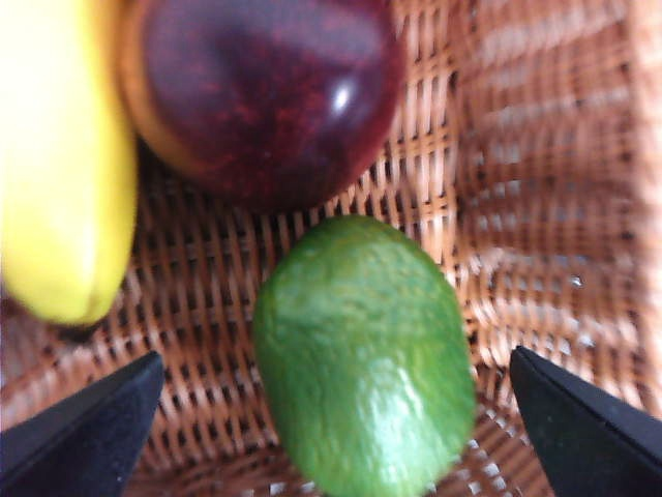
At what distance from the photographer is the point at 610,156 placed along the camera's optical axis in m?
0.126

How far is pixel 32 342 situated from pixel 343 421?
101 mm

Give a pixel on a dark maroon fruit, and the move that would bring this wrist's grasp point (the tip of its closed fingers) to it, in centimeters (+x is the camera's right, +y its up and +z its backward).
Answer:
(270, 93), offset (-1.5, 6.1, 2.8)

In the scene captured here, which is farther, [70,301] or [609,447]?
[70,301]

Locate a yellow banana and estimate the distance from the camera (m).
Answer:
(62,155), 0.105 m

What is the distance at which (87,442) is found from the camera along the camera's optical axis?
0.300 feet

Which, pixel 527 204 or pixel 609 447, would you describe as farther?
pixel 527 204

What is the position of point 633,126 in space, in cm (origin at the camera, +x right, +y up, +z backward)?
(7.5, 3.1, -12.0)

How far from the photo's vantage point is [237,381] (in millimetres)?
165

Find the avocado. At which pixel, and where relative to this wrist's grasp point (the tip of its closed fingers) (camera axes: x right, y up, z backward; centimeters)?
[362,353], offset (0.4, 0.7, 2.2)

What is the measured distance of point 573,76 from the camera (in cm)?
12.9

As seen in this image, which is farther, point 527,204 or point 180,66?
point 527,204

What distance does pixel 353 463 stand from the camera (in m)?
0.101

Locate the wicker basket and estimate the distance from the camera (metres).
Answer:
[548, 186], 0.143 metres

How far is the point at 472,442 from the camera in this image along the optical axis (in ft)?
0.506

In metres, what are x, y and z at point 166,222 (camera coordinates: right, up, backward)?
(-0.056, 0.009, -0.153)

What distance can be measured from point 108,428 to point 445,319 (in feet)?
0.250

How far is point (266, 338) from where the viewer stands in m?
0.111

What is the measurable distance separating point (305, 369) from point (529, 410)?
0.177ft

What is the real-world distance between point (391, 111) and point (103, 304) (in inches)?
3.38

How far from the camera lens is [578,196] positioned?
0.136 m
